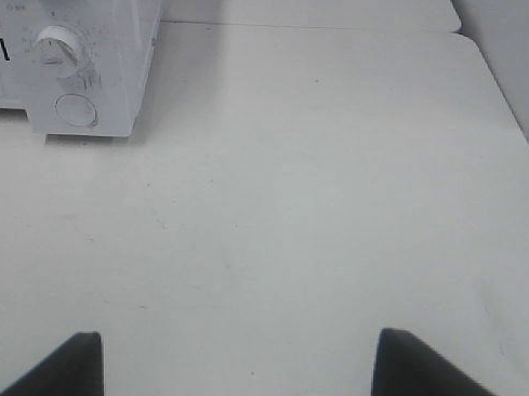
> What gripper opening do I need for the round button at (77, 109)? (Unit: inches)
1.4 inches
